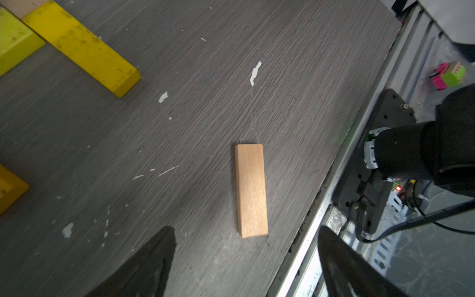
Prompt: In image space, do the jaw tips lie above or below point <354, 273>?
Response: above

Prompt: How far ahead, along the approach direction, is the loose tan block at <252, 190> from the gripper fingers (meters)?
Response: about 0.074 m

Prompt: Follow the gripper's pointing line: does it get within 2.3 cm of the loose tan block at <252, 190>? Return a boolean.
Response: false

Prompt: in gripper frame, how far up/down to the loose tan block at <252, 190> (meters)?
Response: 0.034 m down

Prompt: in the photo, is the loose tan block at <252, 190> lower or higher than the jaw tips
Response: higher

